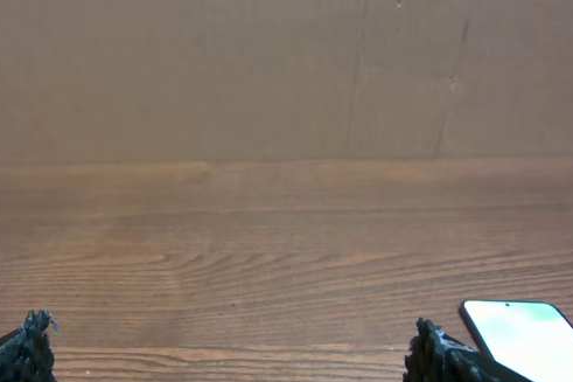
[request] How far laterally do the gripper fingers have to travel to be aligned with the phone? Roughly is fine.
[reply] Right 23 centimetres.
